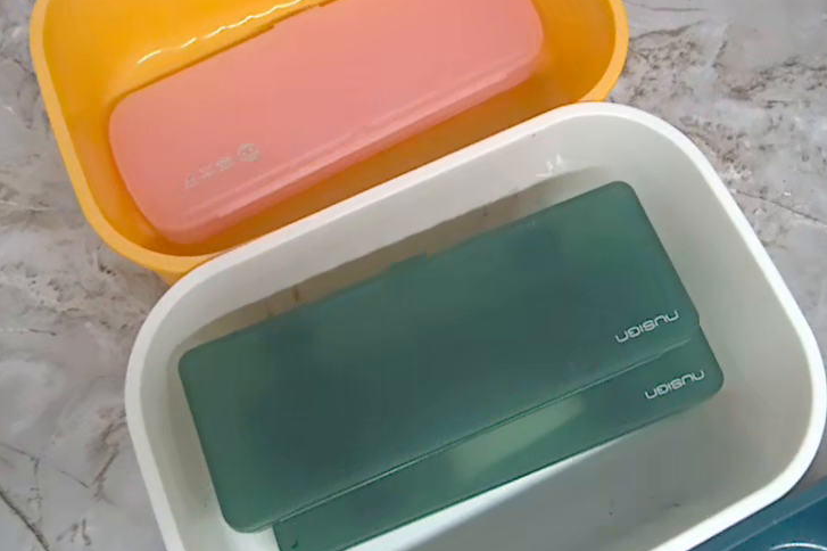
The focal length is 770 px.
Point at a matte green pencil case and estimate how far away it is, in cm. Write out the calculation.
Pixel: (413, 391)
Edge pixels: (209, 472), (679, 280)
Span in pixels = √((679 − 209)² + (472 − 280)²) = 508 px
Real span ≈ 19.3 cm
Distance = focal length × real span ÷ span in pixels = 770 × 19.3 ÷ 508 = 29.3 cm
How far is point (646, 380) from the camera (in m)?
0.322
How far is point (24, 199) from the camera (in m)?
0.374
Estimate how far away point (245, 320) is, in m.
0.311
